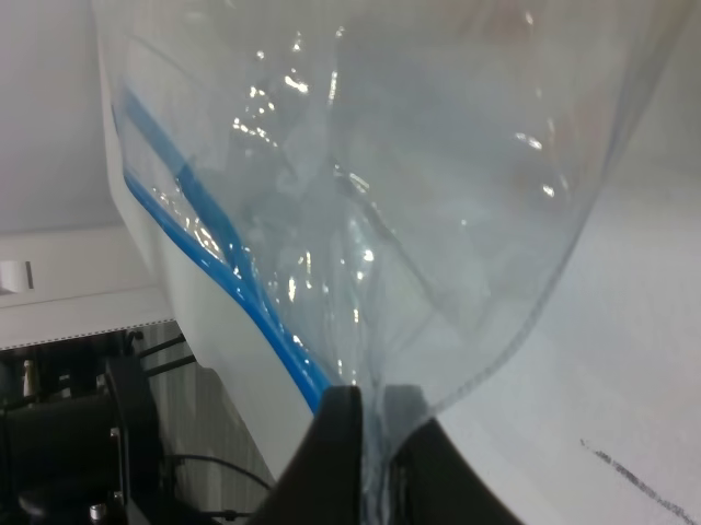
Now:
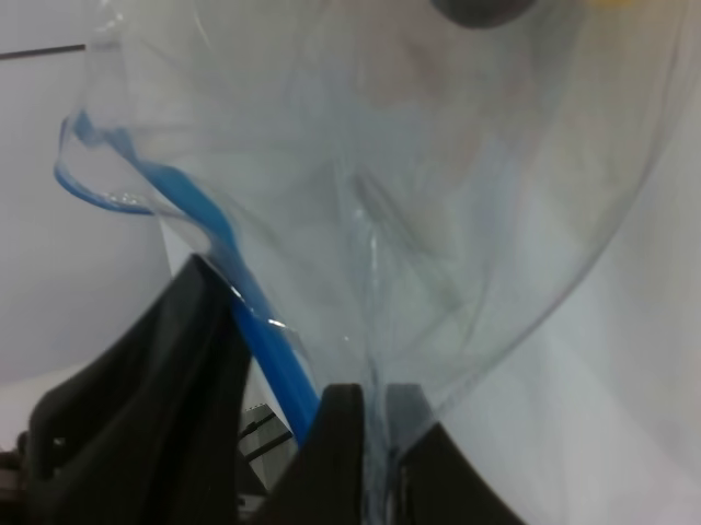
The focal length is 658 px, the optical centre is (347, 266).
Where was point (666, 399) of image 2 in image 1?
[539, 396]
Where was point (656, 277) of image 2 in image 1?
[557, 257]
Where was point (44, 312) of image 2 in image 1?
out of view
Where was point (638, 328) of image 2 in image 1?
[526, 312]
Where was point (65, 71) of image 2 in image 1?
out of view
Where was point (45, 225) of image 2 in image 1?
out of view
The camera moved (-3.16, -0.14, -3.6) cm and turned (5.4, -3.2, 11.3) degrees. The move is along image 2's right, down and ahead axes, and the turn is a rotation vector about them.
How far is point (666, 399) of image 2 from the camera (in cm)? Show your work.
In image 1: (539, 396)
Lens distortion: small
With the camera's turn undone = (539, 396) rotated by (-5.4, 3.2, -11.3) degrees = (613, 419)
Parallax in x = 613 - 666 = -53 px
Pixels from centre = 613 - 347 = 266 px
Depth = (focal length * move right - pixels from centre * move ahead) / parallax = (658 * (-3.16) - 266 * (-3.6)) / (-53) = (-2079.28 - (-957.6)) / (-53) = -1121.68 / (-53) = 21.2 cm
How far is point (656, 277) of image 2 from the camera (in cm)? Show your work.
In image 1: (557, 257)
Lens distortion: small
With the camera's turn undone = (557, 257) rotated by (-5.4, 3.2, -11.3) degrees = (598, 274)
Parallax in x = 598 - 656 = -58 px
Pixels from centre = 598 - 347 = 251 px
Depth = (focal length * move right - pixels from centre * move ahead) / parallax = (658 * (-3.16) - 251 * (-3.6)) / (-58) = (-2079.28 - (-903.6)) / (-58) = -1175.68 / (-58) = 20.3 cm
